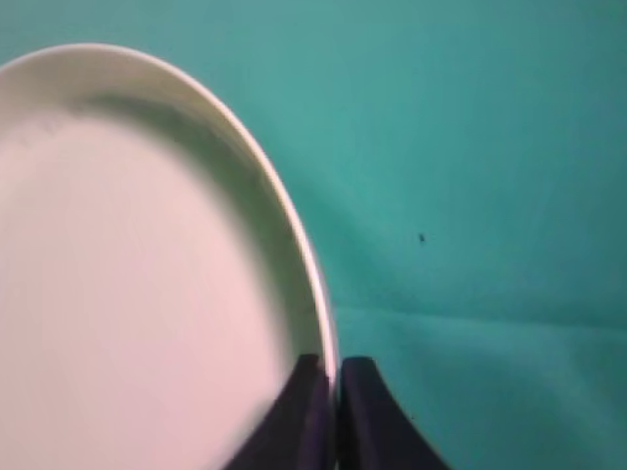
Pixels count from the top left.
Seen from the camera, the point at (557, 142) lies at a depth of 12.0 inches.
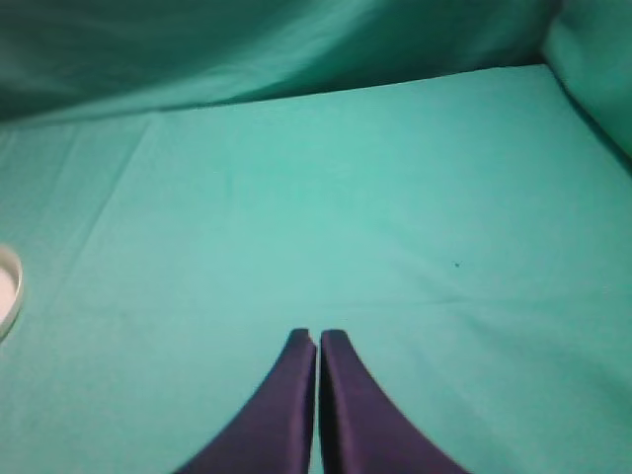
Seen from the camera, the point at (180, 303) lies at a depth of 16.7 inches.
